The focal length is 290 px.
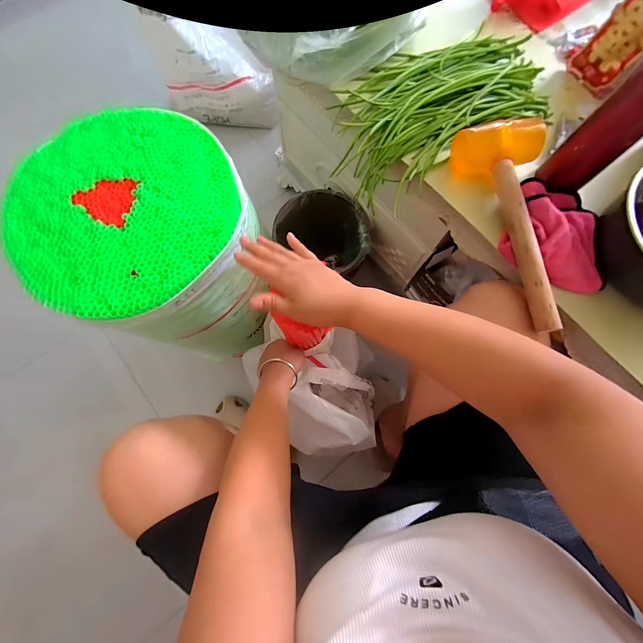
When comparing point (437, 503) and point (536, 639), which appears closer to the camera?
point (536, 639)

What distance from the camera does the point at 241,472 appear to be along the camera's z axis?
32.2cm

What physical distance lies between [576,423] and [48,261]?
0.60 m

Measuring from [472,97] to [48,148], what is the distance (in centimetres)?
68.2

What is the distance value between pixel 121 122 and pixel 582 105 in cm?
79.3

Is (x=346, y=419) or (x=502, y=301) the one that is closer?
(x=502, y=301)

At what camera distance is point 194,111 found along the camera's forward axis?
1060 mm

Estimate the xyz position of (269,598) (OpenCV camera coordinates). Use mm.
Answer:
(-43, 229, 240)

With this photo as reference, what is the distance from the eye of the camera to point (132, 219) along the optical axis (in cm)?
40.8

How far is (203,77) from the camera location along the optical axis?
3.193 feet

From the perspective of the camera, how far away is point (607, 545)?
0.19m

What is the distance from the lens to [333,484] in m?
0.75

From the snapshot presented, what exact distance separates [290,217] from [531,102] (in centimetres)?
49.3

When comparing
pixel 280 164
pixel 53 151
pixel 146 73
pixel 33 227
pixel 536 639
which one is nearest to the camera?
pixel 536 639

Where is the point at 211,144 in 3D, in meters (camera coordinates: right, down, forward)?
(-0.169, -0.274, 0.449)

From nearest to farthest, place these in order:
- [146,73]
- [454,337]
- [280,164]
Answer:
[454,337]
[280,164]
[146,73]

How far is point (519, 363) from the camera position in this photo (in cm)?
25.1

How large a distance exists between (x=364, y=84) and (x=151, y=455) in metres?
0.66

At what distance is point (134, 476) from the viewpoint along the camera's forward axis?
351mm

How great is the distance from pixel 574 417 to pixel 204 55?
1266 millimetres

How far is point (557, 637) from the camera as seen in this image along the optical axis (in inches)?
6.71

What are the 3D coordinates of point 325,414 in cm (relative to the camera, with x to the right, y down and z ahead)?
(0.7, 16.1, 50.3)

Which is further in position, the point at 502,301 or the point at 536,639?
the point at 502,301
